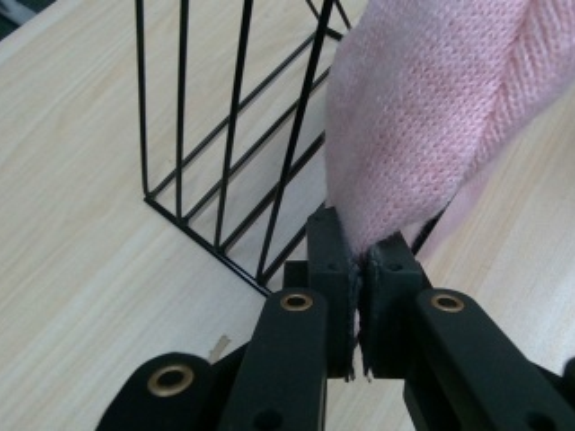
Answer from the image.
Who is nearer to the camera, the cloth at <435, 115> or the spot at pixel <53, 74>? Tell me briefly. It's the cloth at <435, 115>.
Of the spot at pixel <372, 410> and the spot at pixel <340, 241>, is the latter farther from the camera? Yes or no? no
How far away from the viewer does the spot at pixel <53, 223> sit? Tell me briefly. Depth: 10.4 inches.
